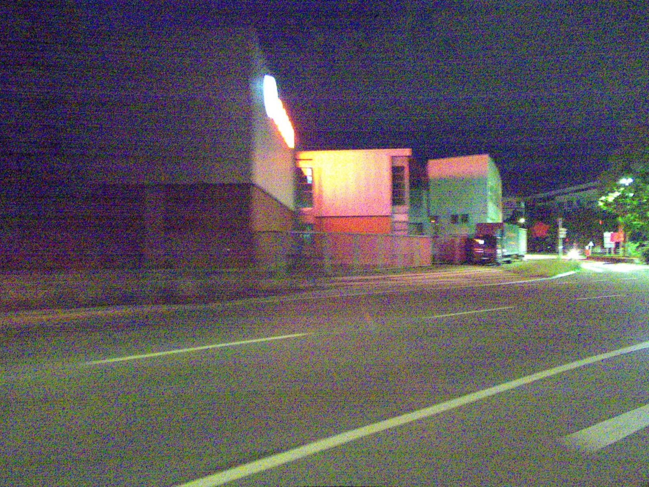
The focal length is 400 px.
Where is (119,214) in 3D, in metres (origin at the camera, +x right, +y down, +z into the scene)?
(-9.86, -1.37, 19.85)

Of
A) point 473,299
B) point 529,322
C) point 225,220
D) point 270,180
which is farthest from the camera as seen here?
point 270,180

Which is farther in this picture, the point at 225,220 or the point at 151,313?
the point at 225,220

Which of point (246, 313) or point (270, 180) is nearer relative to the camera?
point (246, 313)

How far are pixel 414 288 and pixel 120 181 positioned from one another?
1532cm

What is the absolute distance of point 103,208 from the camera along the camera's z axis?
1987cm

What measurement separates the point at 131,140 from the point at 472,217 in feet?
118

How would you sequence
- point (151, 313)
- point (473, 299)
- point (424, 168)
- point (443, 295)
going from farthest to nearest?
point (424, 168) > point (443, 295) > point (473, 299) > point (151, 313)

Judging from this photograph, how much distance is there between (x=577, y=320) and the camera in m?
7.49

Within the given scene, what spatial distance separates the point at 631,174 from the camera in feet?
125

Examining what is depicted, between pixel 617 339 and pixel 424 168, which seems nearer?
pixel 617 339

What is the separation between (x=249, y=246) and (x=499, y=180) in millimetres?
50753

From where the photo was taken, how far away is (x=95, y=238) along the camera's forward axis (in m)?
19.9

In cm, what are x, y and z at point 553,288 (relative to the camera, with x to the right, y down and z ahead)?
(772, 145, 1306)

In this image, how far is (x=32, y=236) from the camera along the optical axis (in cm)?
2005

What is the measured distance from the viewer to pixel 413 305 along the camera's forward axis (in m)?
9.08

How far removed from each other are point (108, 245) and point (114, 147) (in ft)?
15.0

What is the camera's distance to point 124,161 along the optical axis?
19755mm

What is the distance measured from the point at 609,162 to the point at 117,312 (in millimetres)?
47023

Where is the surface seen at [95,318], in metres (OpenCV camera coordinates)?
(-4.15, 1.31, 7.47)

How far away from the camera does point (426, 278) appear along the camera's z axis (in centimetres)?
1680

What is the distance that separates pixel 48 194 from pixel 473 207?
3925cm

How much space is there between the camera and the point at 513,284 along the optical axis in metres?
14.2
